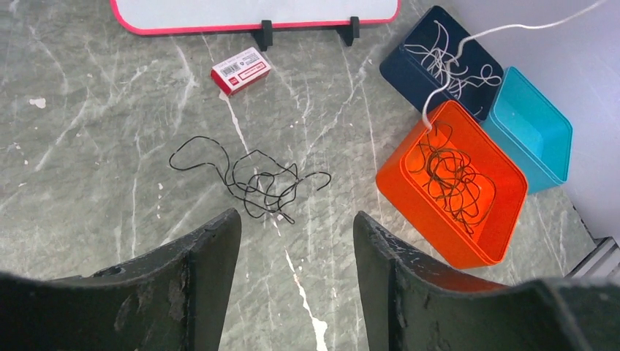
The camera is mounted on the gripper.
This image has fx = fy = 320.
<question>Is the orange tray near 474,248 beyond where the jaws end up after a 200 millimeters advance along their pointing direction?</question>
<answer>no</answer>
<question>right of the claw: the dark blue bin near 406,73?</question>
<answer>yes</answer>
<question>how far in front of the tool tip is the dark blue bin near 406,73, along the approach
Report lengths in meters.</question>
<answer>approx. 0.36 meters</answer>
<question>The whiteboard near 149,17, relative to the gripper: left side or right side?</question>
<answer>left</answer>
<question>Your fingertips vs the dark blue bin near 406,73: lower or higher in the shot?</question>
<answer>lower</answer>
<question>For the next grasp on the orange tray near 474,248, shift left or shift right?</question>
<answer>right</answer>
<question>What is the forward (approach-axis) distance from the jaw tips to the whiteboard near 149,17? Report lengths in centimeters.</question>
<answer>approx. 28 centimeters</answer>
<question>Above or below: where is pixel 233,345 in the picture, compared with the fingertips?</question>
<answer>below</answer>
